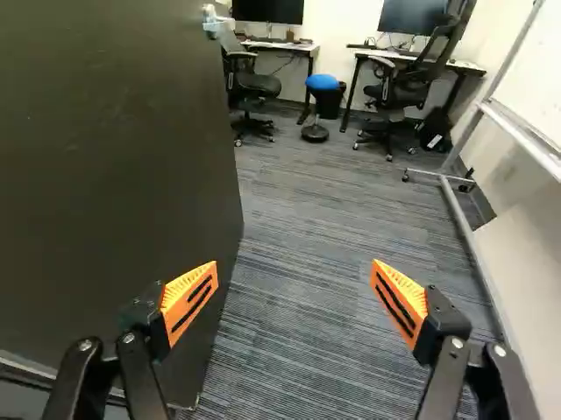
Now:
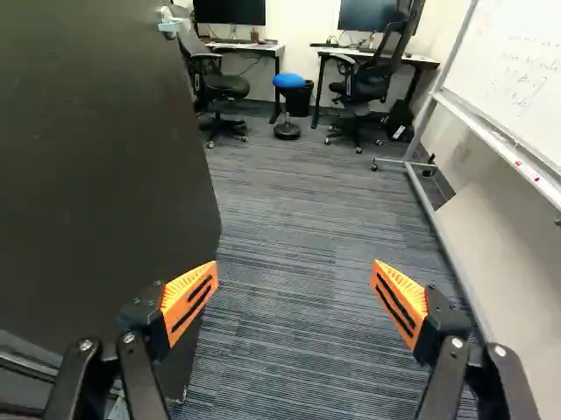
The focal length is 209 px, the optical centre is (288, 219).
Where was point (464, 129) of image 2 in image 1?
[510, 143]
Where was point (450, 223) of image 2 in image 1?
[488, 247]
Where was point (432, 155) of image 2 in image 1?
[470, 169]
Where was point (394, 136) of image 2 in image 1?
[428, 146]
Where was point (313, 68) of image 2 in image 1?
[348, 70]
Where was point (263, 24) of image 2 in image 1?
[300, 23]
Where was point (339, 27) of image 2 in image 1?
[379, 28]
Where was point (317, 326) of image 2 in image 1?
[336, 346]
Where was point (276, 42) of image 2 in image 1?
[311, 42]
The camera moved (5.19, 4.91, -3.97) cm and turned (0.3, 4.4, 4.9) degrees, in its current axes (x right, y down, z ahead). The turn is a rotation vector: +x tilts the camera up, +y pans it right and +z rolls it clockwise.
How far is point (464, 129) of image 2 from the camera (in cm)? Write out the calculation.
Match in image 1: (510, 143)
Lens distortion: too large to triangulate
Depth: about 160.4 cm
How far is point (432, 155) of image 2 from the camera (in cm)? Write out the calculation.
Match in image 1: (470, 169)
Lens distortion: small
With the camera's turn undone = (470, 169) rotated by (-0.3, -4.4, -4.9) degrees = (439, 159)
Disparity in x = 439 - 432 = 7 px, too small to triangulate
Depth: about 199.0 cm
